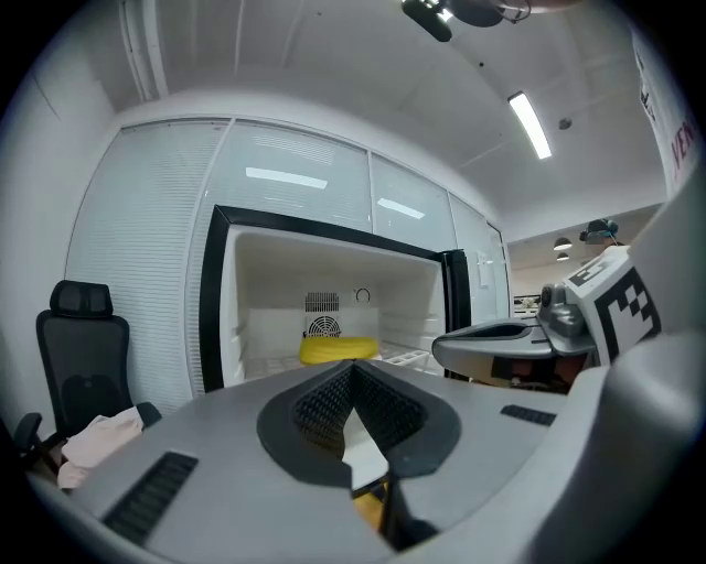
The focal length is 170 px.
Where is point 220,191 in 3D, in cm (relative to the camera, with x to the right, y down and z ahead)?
(-71.7, -48.2, 69.4)

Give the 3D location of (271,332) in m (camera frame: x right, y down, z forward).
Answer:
(-0.173, 0.112, 0.328)

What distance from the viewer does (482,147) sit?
5.873 feet

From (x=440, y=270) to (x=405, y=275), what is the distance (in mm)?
82

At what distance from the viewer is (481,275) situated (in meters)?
1.836

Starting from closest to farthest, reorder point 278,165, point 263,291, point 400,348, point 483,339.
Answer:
point 483,339 → point 263,291 → point 400,348 → point 278,165

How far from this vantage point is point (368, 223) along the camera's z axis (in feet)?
3.598

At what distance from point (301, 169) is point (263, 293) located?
0.963 meters

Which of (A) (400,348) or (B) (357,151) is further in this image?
(B) (357,151)

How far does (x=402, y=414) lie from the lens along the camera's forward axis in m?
0.064

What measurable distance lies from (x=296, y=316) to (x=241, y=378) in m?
0.195

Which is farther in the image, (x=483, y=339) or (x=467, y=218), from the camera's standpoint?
(x=467, y=218)

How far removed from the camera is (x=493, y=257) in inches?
86.30

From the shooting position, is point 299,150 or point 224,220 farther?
point 299,150

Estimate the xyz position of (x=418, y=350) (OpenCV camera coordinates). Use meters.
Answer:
(0.146, 0.158, 0.340)

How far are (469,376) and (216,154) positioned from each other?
136.3cm

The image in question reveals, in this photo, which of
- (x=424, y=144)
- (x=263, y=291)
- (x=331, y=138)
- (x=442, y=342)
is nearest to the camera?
(x=442, y=342)

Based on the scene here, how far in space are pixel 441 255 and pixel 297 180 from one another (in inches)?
37.97

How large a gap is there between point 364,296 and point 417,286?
0.153 meters

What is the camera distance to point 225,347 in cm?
13.1

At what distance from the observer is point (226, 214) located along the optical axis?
14.3cm

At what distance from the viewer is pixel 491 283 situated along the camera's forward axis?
6.559ft

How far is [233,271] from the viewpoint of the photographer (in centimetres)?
15.1
